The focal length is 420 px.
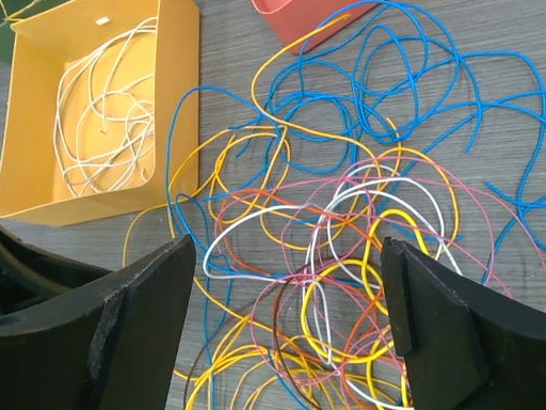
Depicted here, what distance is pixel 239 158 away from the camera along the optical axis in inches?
13.79

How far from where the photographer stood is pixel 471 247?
25.8 centimetres

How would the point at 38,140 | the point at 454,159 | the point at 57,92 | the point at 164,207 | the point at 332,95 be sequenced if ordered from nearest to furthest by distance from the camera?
the point at 454,159 < the point at 332,95 < the point at 164,207 < the point at 38,140 < the point at 57,92

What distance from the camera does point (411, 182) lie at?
11.05 inches

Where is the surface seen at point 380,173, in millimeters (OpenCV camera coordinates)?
(76, -22, 294)

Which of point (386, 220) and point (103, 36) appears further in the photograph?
point (103, 36)

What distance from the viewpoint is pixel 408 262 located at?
0.123 meters

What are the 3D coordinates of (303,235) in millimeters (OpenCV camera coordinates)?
(23, 22, 309)

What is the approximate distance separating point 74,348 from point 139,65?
0.401 meters

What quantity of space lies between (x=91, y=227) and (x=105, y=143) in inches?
3.31

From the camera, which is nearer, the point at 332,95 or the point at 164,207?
the point at 332,95

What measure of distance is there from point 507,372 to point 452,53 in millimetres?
279

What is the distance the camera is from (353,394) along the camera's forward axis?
0.256m

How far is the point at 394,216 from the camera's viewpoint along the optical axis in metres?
0.282

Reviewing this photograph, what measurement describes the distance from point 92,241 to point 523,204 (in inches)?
14.20

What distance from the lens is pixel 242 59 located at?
1.224ft

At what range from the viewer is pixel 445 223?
0.877ft

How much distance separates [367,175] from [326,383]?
0.145 meters

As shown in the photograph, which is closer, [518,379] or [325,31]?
[518,379]

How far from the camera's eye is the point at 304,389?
0.905 feet

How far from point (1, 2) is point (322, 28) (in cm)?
40.2

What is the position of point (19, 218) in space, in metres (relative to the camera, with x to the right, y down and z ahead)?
(-0.223, 0.012, 0.377)

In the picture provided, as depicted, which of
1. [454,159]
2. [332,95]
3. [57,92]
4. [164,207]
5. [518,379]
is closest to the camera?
[518,379]
